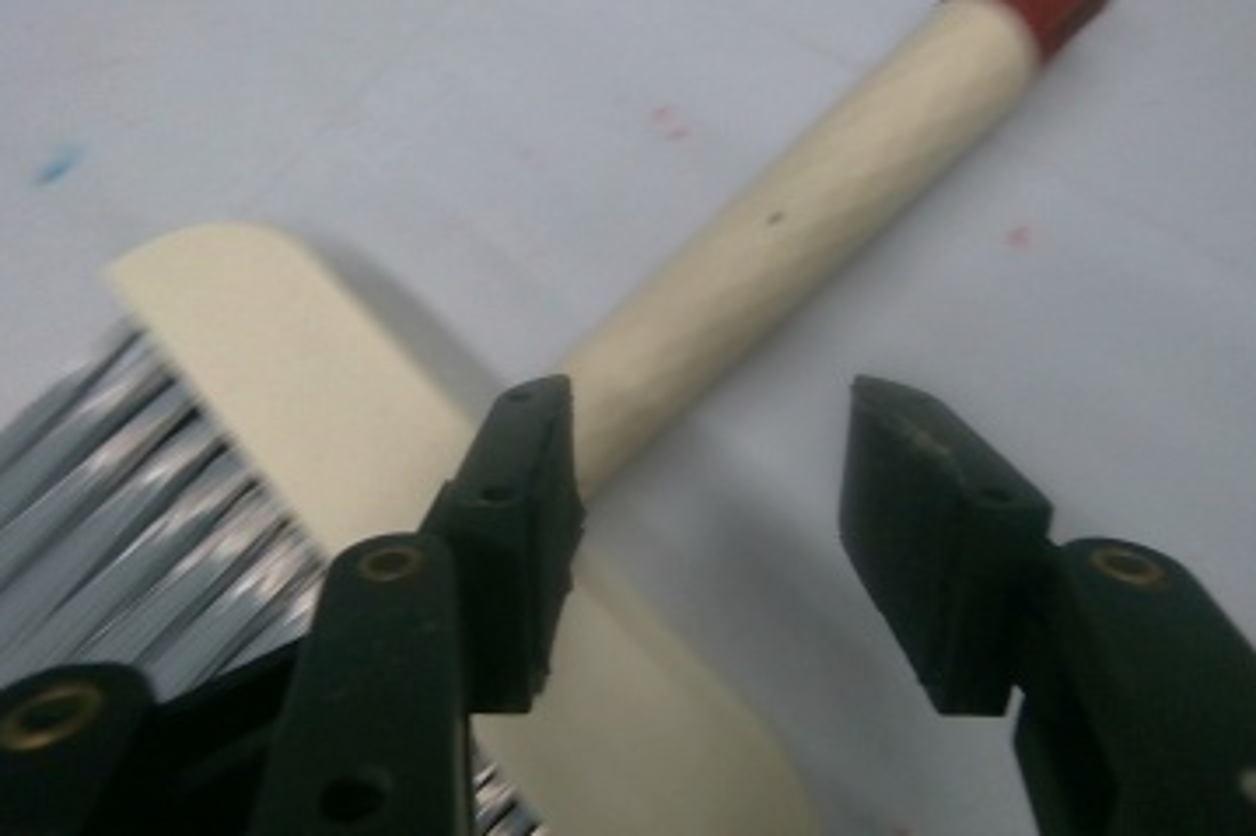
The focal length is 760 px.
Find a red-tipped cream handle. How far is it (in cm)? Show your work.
Location: (946, 85)
Opposite edges: (770, 169), (849, 253)
Size in the image = sqrt((849 - 770)^2 + (253 - 169)^2) = 115 px
Real size: about 2.2 cm
Distance from the camera = focal length * real size / size in the image = 760 * 2.2 / 115 = 14.5 cm
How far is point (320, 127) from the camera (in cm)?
16.9
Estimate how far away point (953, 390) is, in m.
0.14
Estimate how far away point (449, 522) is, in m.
0.07
